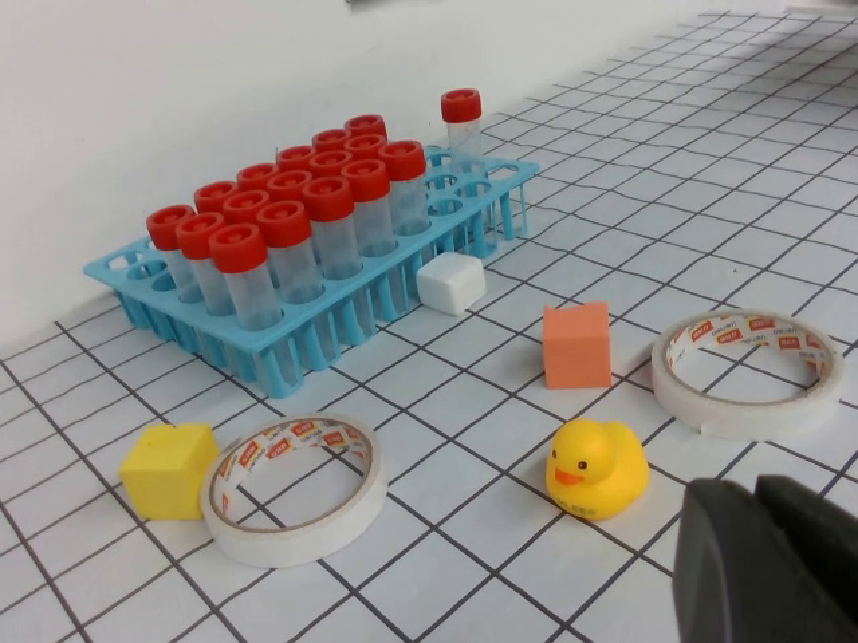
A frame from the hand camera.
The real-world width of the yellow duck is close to 50 millimetres.
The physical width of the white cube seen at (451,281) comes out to 50 millimetres.
